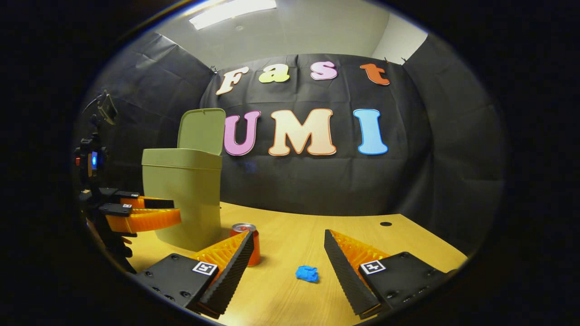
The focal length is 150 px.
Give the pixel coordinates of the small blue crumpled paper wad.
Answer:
(307, 273)

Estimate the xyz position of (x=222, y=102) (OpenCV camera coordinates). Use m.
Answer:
(-0.578, -0.625, 1.005)

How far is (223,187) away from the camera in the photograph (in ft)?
3.070

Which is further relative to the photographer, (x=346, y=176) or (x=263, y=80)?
(x=263, y=80)

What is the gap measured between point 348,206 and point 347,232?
0.250 m

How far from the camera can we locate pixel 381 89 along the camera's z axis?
2.194 feet

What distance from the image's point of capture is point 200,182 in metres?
0.297

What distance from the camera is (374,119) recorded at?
68.2 centimetres

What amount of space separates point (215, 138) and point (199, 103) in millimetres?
1008

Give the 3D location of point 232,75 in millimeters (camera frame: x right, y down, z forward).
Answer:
(-558, -1004, 1032)

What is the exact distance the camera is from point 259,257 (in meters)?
0.278

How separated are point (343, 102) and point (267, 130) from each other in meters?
0.507

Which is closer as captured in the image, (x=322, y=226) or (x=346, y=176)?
(x=322, y=226)

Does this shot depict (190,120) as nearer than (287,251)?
No

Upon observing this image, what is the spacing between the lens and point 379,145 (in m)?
0.665

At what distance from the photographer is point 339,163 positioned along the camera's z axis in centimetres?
72.7

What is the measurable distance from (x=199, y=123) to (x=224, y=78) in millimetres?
1063

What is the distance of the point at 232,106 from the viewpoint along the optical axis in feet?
3.151
